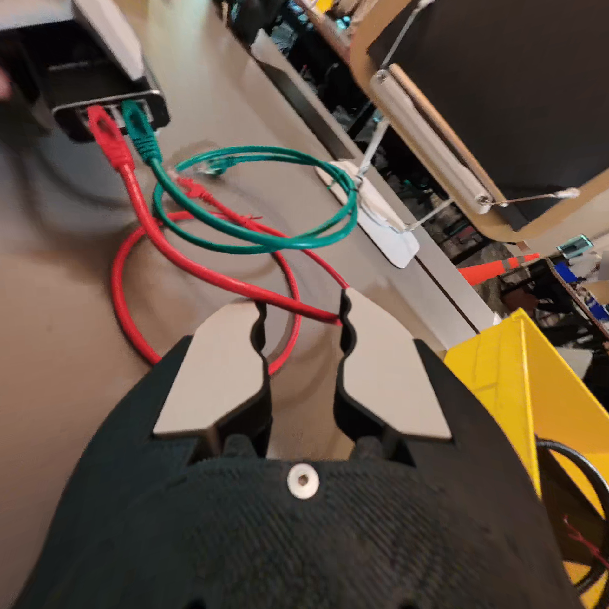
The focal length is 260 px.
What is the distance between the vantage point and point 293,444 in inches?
6.91

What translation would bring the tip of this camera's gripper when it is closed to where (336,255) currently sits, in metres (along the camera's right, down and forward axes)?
(0.041, -0.055, 0.181)

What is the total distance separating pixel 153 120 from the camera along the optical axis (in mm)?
146

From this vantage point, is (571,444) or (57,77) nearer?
(57,77)

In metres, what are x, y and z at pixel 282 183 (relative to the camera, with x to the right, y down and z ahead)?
(-0.029, -0.158, 0.334)

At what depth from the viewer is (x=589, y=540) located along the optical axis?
227mm

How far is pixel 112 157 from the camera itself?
128 millimetres

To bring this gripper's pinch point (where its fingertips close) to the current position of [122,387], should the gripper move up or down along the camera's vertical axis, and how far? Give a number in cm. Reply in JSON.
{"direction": "down", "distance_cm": 5.2}

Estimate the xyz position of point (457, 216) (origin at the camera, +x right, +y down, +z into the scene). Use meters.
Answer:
(2.711, -1.568, 4.535)

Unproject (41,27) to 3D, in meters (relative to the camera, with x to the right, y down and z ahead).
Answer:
(-0.122, -0.128, 0.118)

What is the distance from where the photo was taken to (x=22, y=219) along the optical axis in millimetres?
148

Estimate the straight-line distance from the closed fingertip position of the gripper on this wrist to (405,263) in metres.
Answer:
0.343

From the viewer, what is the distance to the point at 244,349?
87 mm

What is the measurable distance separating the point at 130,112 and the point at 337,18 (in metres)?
2.612

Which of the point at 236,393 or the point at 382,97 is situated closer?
the point at 236,393

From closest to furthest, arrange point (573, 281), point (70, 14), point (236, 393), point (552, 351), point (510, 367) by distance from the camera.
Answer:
1. point (236, 393)
2. point (70, 14)
3. point (510, 367)
4. point (552, 351)
5. point (573, 281)

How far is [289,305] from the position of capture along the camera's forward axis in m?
0.119

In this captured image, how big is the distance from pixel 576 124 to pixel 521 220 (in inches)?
4.11

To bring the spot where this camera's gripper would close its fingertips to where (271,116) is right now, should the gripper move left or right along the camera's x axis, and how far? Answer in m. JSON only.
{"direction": "left", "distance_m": 0.054}

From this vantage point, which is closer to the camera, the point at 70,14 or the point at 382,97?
the point at 70,14

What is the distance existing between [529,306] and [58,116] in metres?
4.802

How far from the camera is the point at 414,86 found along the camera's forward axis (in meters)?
0.303

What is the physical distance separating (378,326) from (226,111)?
15.09 inches

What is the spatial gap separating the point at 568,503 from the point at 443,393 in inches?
11.38

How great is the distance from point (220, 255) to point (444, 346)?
1.102 feet

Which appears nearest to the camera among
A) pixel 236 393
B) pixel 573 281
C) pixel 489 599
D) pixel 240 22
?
pixel 489 599

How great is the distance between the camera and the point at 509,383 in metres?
0.212
